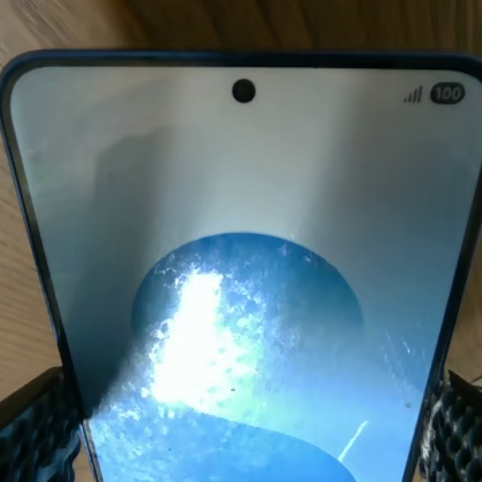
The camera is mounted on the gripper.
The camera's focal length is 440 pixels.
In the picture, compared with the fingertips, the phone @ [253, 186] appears higher.
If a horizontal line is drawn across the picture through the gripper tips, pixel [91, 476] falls below it.
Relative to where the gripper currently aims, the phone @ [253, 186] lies 1mm to the right and 49mm up.
